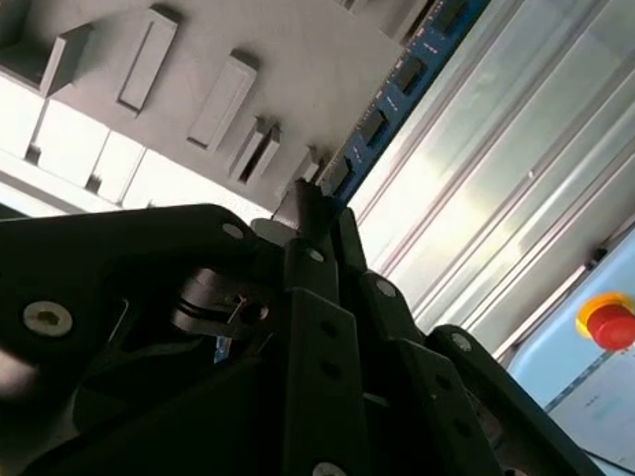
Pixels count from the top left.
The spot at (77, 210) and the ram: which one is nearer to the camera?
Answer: Going with the ram.
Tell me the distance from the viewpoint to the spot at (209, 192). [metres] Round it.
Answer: Roughly 0.34 m.
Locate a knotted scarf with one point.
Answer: No knotted scarf in view, so I can't say.
